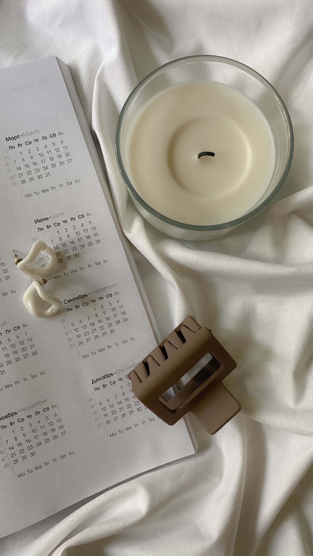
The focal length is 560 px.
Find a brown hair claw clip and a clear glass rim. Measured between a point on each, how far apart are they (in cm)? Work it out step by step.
Brown hair claw clip: at (200, 384), depth ≈ 27.7 cm
Clear glass rim: at (205, 226), depth ≈ 26.0 cm
Difference across the image ≈ 7.7 cm
Depth difference = 27.7 − 26.0 = 1.7 cm
Distance = √(difference across the image² + depth difference²) = √(7.7² + 1.7²) = 7.9 cm
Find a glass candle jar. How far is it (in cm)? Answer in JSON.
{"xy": [185, 132], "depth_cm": 27.5}
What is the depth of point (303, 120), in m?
0.296
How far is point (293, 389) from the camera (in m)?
0.287
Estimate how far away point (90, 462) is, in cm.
28.3
